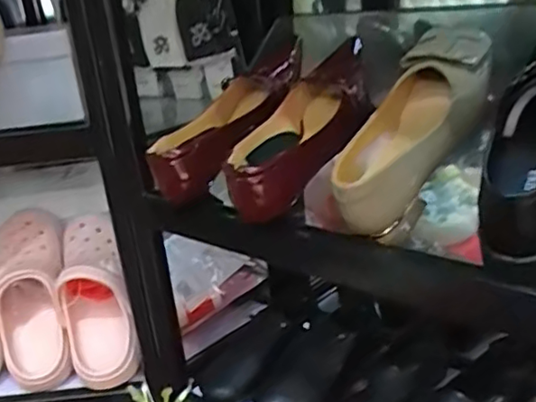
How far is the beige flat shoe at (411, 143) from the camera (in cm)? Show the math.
Edge pixels: (482, 30), (351, 230)
Real span across the line of sight ≈ 20.7 cm
Span in pixels = √((482 - 351)² + (230 - 30)²) = 239 px
Focal length ≈ 620 px
Distance from the camera = focal length · real span / span in pixels = 620 · 20.7 / 239 = 53.7 cm
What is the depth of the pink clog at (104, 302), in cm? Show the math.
Edge pixels: (78, 216), (113, 388)
Real span across the line of sight ≈ 24.3 cm
Span in pixels = √((113 - 78)² + (388 - 216)²) = 176 px
Distance from the camera = focal length · real span / span in pixels = 620 · 24.3 / 176 = 85.6 cm
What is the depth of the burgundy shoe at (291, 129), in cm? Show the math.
Edge pixels: (363, 73), (233, 206)
Real span across the line of sight ≈ 18.0 cm
Span in pixels = √((363 - 233)² + (206 - 73)²) = 186 px
Distance from the camera = focal length · real span / span in pixels = 620 · 18.0 / 186 = 60.0 cm
